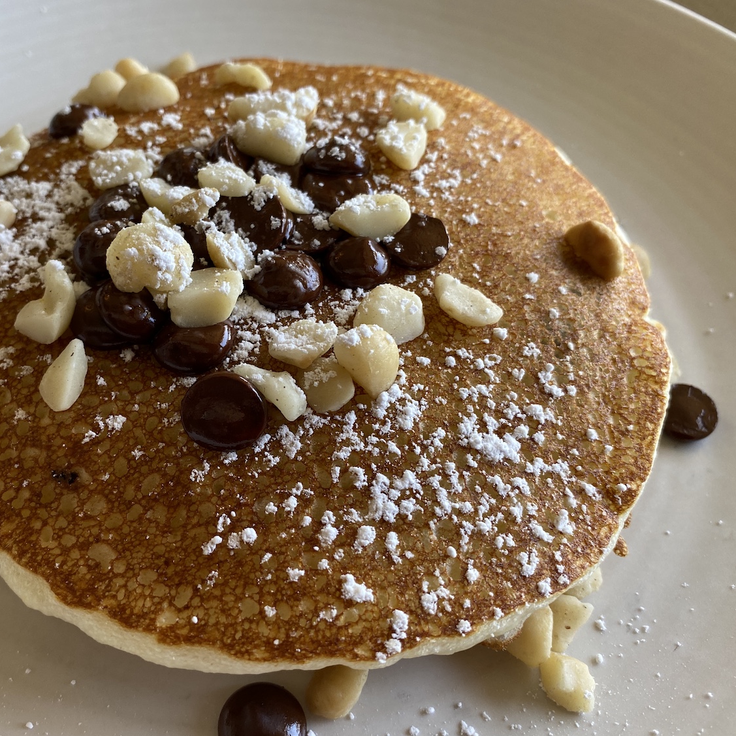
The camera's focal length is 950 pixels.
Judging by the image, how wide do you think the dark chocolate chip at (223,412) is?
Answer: 12 millimeters
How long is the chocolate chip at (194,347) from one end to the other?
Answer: 12 millimeters
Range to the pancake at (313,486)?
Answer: 132 millimeters
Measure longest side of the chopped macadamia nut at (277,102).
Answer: 16 millimeters
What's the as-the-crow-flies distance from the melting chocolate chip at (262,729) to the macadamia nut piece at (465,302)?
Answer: 69 millimeters
